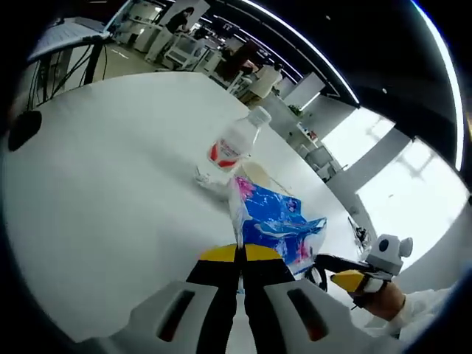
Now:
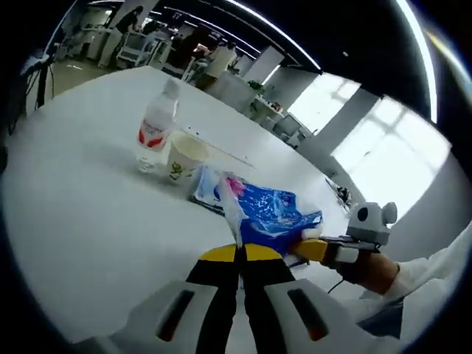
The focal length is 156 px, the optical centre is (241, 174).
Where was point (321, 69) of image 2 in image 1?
[359, 103]
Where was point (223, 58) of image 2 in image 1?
[268, 78]
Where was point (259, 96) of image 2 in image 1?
[297, 123]
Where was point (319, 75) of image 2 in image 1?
[357, 109]
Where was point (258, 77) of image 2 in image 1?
[298, 102]
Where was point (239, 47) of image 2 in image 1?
[283, 69]
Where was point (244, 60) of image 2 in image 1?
[285, 82]
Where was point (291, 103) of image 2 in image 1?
[326, 134]
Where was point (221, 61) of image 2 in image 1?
[266, 81]
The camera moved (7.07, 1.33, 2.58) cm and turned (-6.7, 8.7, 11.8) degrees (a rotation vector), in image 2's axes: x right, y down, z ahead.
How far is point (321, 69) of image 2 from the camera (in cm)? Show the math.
In image 1: (359, 103)
Lens distortion: too large to triangulate
Depth ≈ 342.5 cm
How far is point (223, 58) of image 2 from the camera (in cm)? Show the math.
In image 1: (268, 78)
Lens distortion: too large to triangulate
Depth ≈ 206.5 cm
